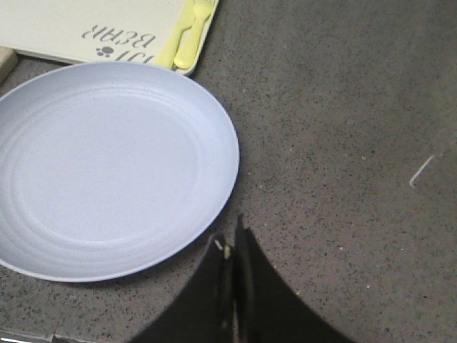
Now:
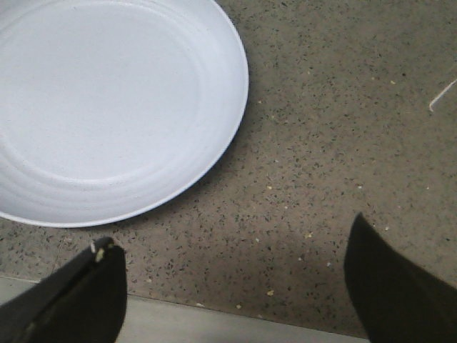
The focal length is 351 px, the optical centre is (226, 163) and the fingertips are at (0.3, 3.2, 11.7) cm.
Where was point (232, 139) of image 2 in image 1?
[225, 203]
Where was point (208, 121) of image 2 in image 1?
[204, 189]
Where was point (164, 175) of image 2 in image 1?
[165, 236]
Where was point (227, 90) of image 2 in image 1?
[221, 163]
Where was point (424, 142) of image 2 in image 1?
[395, 209]
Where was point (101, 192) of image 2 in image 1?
[106, 252]
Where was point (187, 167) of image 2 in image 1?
[185, 229]
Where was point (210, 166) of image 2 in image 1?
[206, 226]
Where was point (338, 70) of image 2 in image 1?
[316, 148]
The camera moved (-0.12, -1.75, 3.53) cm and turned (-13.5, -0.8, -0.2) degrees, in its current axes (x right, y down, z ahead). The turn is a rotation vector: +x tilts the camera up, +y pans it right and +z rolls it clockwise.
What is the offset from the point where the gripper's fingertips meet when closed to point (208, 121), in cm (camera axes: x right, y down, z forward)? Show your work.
In image 1: (204, 189)
Lens distortion: small
With the camera's turn undone = (204, 189) rotated by (13.5, 0.8, 0.2) degrees = (209, 106)
Disparity in y = 106 - 121 = -15 px
Pixels from centre = 106 - 163 = -57 px
Depth = (focal length × move down - pixels from centre × move ahead) / disparity = (351 × (-1.75) - (-57) × 3.53) / (-15) = (-614.25 - (-201.21)) / (-15) = -413.04 / (-15) = 27.5 cm
Right of the camera = (x - centre x) × depth / focal length = (208 - 226) × 27.5 / 351 = -1.4 cm
Down from the camera = (y - centre y) × depth / focal length = (121 - 163) × 27.5 / 351 = -3.3 cm
Offset = (right, down, depth) - fingertips = (-1.4, -3.3, 27.5) - (0.3, 3.2, 11.7) = (-1.7, -6.5, 15.8) cm
Between the fingers? no
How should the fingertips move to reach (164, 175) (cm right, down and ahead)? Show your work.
In image 1: (165, 236)
Lens distortion: small
With the camera's turn undone = (165, 236) rotated by (13.5, 0.8, 0.2) degrees = (171, 152)
Disparity in y = 152 - 175 = -23 px
Pixels from centre = 152 - 163 = -11 px
Depth = (focal length × move down - pixels from centre × move ahead) / disparity = (351 × (-1.75) - (-11) × 3.53) / (-23) = (-614.25 - (-38.83)) / (-23) = -575.42 / (-23) = 25.0 cm
Right of the camera = (x - centre x) × depth / focal length = (164 - 226) × 25.0 / 351 = -4.4 cm
Down from the camera = (y - centre y) × depth / focal length = (175 - 163) × 25.0 / 351 = 0.9 cm
Offset = (right, down, depth) - fingertips = (-4.4, 0.9, 25.0) - (0.3, 3.2, 11.7) = (-4.7, -2.3, 13.3) cm
Between the fingers? no
